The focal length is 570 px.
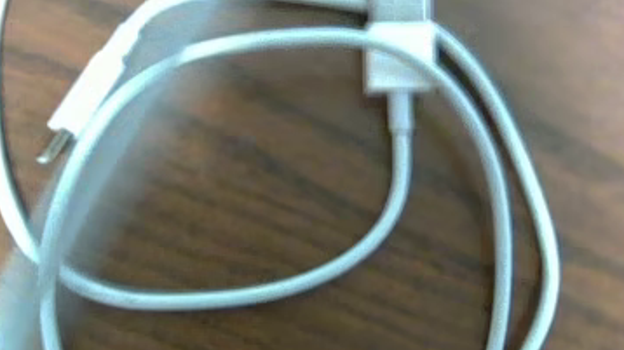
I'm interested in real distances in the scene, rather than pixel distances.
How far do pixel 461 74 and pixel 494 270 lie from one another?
4.4cm

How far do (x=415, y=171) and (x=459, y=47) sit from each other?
2.9 cm

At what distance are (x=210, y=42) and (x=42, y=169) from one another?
1.73 inches

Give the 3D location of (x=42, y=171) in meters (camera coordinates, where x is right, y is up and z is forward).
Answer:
(-0.055, 0.001, 0.111)

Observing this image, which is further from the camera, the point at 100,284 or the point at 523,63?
the point at 523,63

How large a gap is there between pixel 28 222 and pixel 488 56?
105 mm

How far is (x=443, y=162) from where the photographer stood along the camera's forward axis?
12.6cm

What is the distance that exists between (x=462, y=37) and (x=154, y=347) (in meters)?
0.095

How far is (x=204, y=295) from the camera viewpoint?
11.1cm

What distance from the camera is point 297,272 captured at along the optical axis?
0.379ft

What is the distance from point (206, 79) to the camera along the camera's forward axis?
12.1cm

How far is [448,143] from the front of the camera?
0.127m

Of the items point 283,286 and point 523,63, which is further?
point 523,63

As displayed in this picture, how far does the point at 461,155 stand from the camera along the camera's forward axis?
0.127 m

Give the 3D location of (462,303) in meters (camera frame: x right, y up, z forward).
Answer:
(0.031, -0.027, 0.120)

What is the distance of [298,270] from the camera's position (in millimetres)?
116

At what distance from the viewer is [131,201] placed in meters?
0.113

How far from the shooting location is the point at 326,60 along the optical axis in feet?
0.414

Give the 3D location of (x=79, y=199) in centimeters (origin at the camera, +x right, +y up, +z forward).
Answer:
(-4.7, -0.5, 11.1)

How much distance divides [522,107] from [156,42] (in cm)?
8.1
